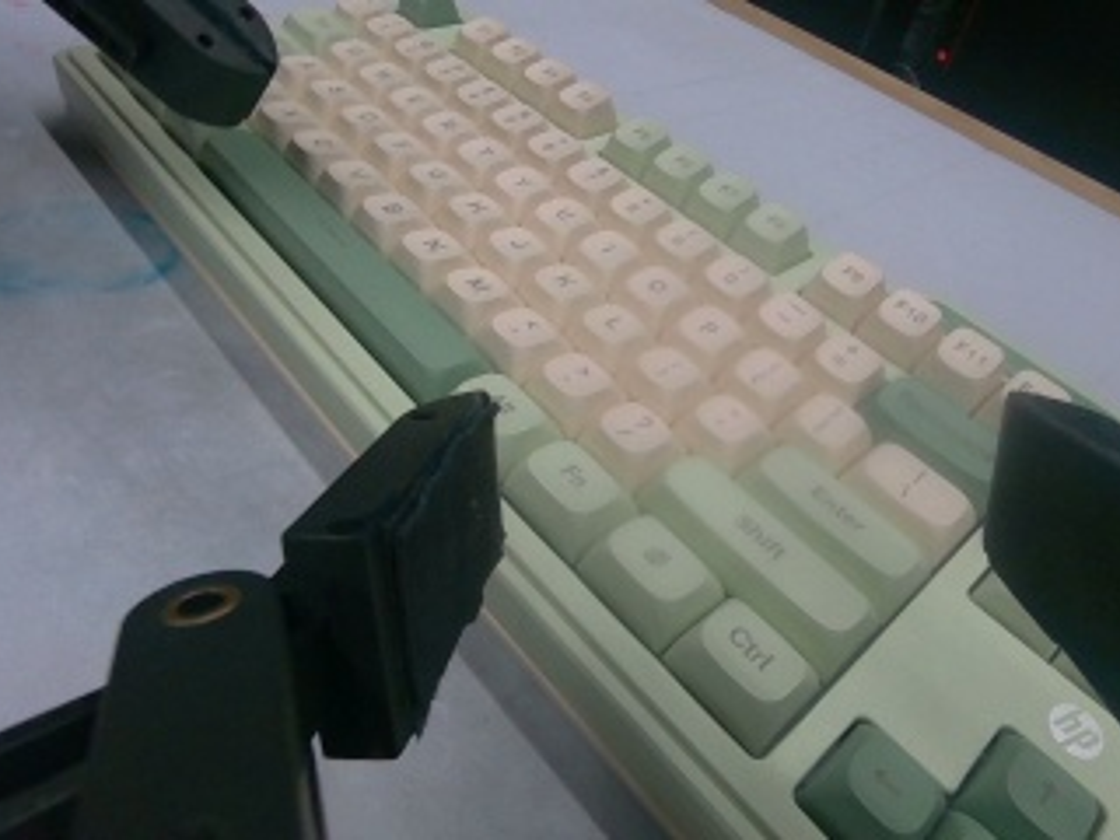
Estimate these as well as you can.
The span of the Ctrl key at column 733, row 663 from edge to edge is 2.1 cm.
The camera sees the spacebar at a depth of 16.4 cm.
